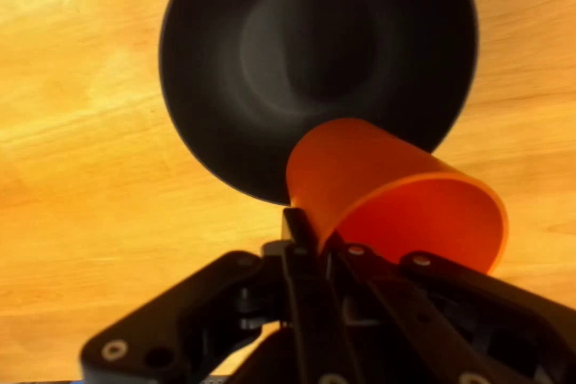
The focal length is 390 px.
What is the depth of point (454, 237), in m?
0.173
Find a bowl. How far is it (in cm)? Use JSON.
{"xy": [266, 96], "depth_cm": 29.6}
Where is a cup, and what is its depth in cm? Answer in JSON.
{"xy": [373, 170], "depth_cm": 14.6}
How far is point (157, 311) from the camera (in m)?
0.097
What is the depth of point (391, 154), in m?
0.156
